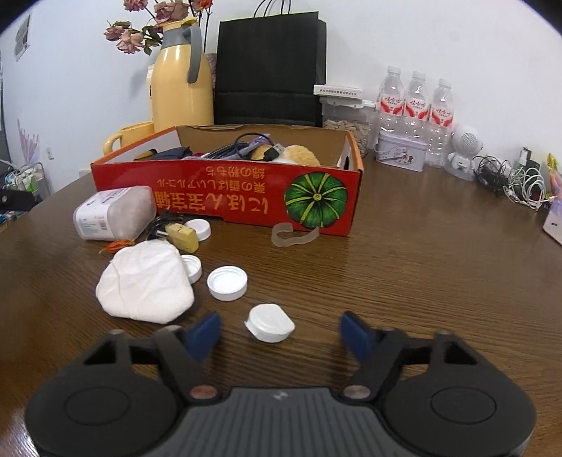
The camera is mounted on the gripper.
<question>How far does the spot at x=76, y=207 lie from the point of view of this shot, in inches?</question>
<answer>12.8</answer>
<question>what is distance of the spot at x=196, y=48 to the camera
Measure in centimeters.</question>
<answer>35.9</answer>
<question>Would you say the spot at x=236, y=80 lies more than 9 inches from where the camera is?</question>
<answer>Yes.</answer>
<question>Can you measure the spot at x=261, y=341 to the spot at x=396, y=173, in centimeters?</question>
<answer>42.8</answer>
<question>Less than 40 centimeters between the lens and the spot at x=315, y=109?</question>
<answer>No.</answer>
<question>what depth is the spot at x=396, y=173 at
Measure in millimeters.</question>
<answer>452</answer>
